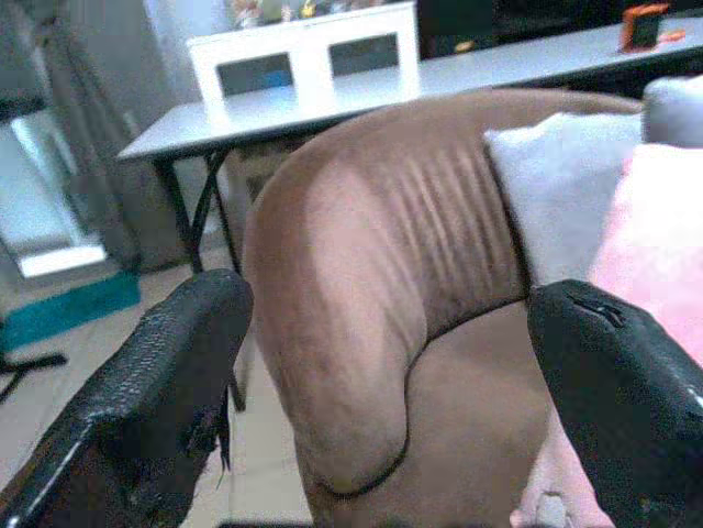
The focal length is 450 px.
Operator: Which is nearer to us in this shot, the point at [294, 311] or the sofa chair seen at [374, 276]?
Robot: the point at [294, 311]
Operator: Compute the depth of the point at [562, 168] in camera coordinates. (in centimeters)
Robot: about 65.6 cm
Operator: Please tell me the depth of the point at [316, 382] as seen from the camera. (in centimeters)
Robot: about 46.6 cm
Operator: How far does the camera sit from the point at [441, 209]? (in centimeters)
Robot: about 72.5 cm
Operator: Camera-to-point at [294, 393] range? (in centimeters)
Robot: about 46.8 cm
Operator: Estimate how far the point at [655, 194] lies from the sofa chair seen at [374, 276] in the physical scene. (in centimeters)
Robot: about 33.7 cm
